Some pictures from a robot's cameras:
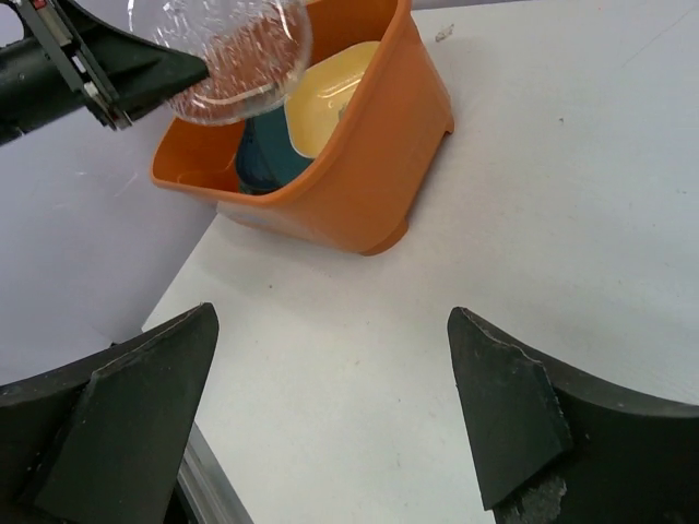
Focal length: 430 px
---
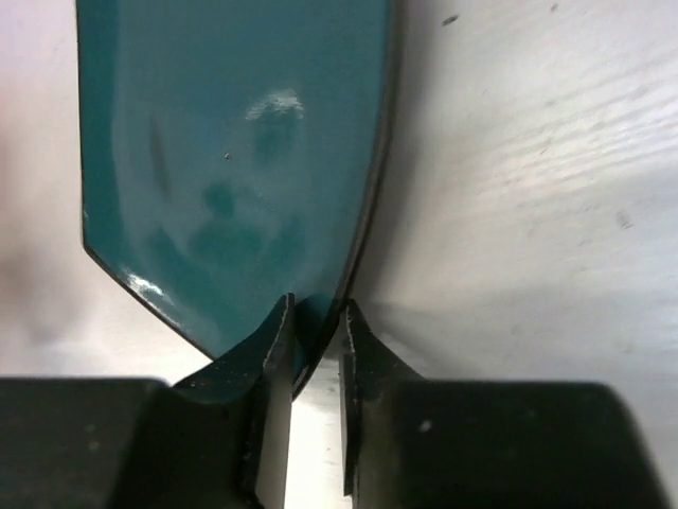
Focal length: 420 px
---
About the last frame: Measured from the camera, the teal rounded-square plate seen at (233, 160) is 16.7 cm away.
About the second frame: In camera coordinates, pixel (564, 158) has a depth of 10.5 cm.
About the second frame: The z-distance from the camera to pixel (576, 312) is 10.8 cm.
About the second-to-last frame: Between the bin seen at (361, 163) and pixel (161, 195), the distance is 48.1 cm.
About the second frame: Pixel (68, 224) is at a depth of 28.8 cm.
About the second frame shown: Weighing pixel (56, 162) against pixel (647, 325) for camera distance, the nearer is pixel (647, 325).
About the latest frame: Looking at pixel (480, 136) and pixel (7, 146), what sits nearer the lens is pixel (480, 136).
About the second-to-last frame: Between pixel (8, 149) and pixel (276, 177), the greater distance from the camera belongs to pixel (8, 149).
